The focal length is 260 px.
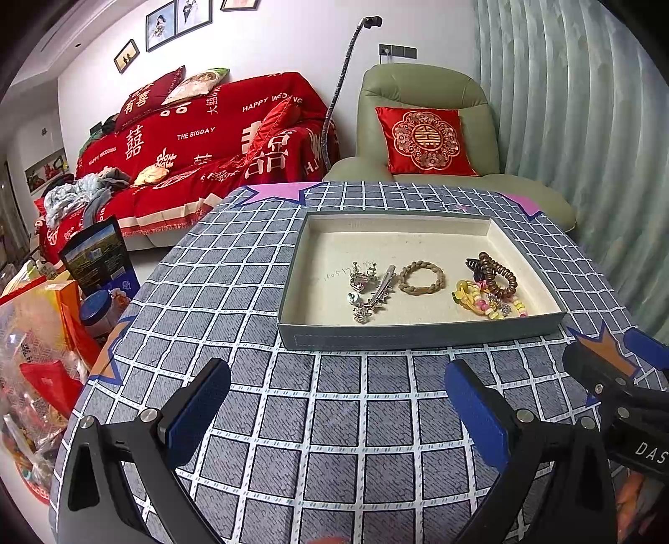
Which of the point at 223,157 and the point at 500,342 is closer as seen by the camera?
the point at 500,342

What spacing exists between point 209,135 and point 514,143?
1.82 meters

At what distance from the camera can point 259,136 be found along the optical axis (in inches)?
39.33

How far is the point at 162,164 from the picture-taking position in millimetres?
1350

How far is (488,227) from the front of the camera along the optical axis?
35.6 cm

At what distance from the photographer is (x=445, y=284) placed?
0.28m

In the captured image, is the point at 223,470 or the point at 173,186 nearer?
the point at 223,470

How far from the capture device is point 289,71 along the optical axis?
4.124ft

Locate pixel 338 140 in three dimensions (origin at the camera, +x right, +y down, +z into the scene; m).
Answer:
(0.003, -0.957, 1.501)

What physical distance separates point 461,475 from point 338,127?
1769mm

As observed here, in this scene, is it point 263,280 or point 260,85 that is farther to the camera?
point 260,85

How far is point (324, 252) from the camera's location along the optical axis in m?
0.33

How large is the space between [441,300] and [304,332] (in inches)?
5.89

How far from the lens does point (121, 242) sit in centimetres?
45.9

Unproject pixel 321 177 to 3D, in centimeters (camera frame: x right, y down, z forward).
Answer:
(-6.1, -42.0, 93.0)

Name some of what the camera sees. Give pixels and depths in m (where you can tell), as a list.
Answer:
- brown spiral hair tie (497, 273)
- shallow grey tray (417, 334): 0.202 m
- braided tan hair tie (421, 277)
- green armchair (425, 87): 0.991 m
- red-covered sofa (201, 142): 1.324 m
- tablecloth (334, 440): 0.161 m

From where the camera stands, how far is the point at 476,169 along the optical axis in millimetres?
1050

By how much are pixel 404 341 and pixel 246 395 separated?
0.14 metres
